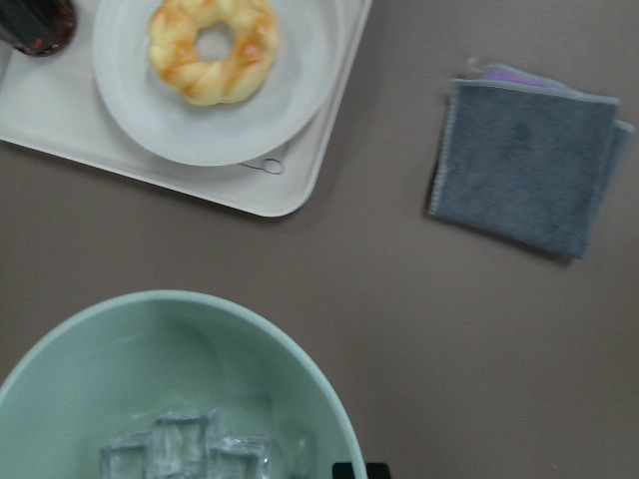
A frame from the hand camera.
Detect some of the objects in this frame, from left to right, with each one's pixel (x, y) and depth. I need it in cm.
dark drink glass: [33, 27]; 34.5 cm
white tray: [53, 105]; 38.5 cm
clear ice cube: [128, 457]; 17.9 cm
braided bread ring: [174, 27]; 34.6 cm
clear ice cube: [179, 440]; 18.3 cm
clear ice cube: [248, 457]; 18.4 cm
white plate: [305, 71]; 36.5 cm
gray cloth: [534, 166]; 35.2 cm

